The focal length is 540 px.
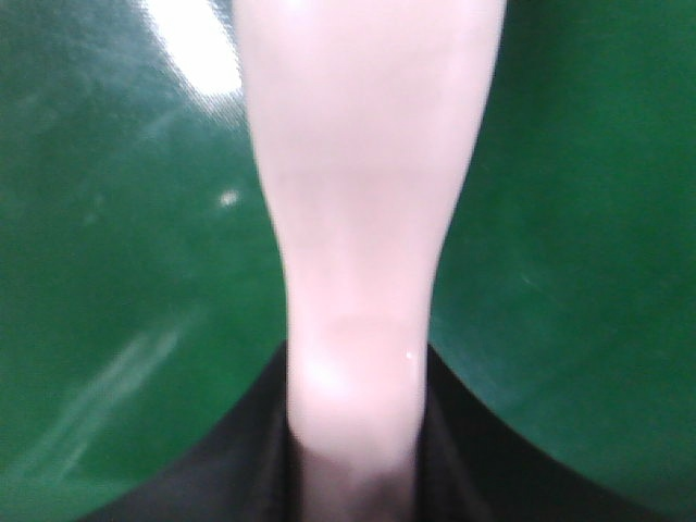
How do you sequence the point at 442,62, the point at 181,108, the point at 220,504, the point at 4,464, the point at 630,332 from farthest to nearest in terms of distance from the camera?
the point at 4,464 > the point at 630,332 > the point at 181,108 > the point at 442,62 > the point at 220,504

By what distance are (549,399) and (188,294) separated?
0.130 m

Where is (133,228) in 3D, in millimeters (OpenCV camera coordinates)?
(-69, -4, 173)

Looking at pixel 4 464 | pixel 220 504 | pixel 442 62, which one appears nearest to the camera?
pixel 220 504

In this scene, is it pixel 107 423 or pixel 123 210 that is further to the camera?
pixel 107 423

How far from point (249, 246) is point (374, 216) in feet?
0.306

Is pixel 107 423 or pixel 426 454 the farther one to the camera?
pixel 107 423

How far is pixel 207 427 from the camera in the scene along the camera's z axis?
0.198 meters

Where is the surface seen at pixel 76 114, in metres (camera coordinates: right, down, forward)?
(-0.082, -0.038, 0.162)

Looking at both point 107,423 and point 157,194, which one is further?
point 107,423

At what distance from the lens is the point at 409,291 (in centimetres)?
9.4

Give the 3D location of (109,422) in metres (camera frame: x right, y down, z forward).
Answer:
(-0.087, 0.065, 0.196)

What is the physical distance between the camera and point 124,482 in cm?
20.6

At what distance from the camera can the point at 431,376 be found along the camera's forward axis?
0.096 metres

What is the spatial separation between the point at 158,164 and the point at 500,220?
108 mm

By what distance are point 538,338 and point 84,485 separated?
6.98 inches

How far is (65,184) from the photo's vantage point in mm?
169

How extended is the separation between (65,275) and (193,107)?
0.236 feet

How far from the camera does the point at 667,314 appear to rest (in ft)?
0.589

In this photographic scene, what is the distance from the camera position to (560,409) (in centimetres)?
19.2

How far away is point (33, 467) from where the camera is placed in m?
0.204

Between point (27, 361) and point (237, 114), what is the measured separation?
116 mm

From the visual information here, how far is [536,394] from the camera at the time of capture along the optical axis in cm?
19.0
